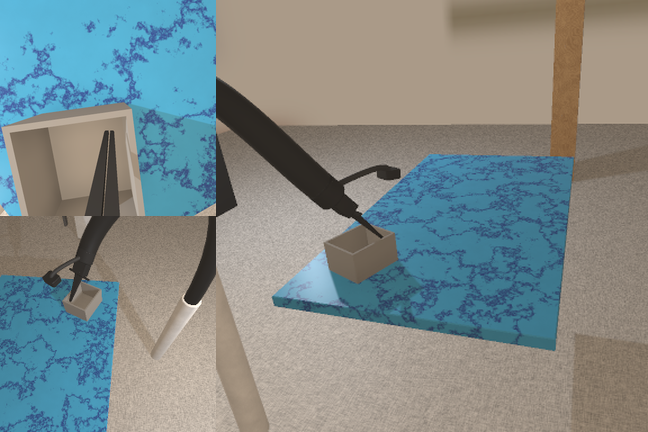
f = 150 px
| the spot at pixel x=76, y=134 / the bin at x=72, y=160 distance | 3.7 cm |
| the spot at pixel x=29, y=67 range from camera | 20.7 cm |
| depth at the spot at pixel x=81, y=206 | 20.4 cm |
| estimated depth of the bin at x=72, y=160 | 21.7 cm |
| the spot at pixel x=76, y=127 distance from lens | 21.2 cm |
